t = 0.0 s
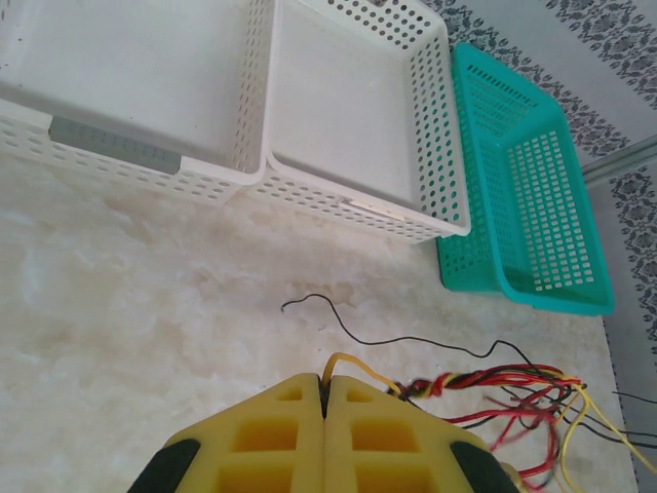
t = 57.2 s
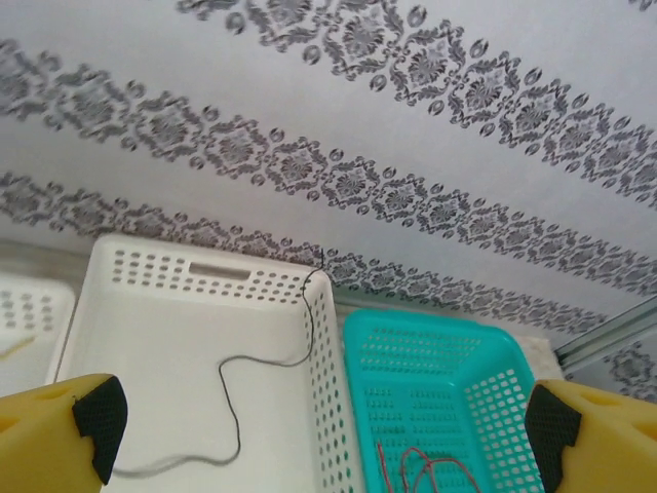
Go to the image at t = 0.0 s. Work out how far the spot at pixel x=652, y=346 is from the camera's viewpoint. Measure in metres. about 0.727 metres
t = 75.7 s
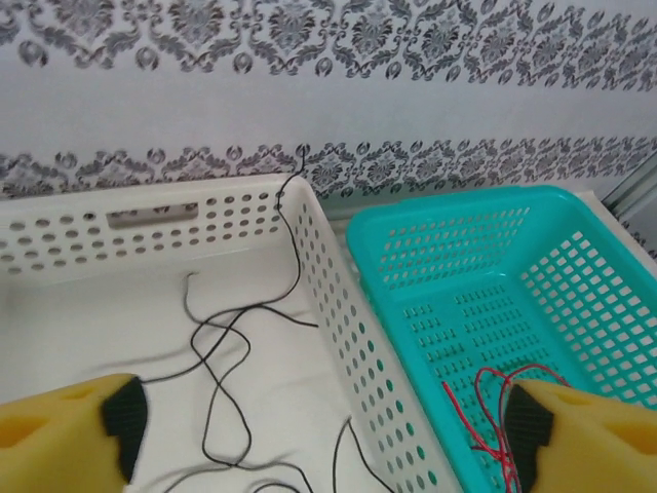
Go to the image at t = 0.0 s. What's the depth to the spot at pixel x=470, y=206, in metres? about 0.474 metres
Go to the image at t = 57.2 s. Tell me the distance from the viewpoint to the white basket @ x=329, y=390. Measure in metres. about 0.426 metres
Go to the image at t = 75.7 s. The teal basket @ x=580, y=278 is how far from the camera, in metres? about 0.384 metres
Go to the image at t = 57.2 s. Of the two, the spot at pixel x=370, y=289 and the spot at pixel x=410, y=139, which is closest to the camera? the spot at pixel x=410, y=139
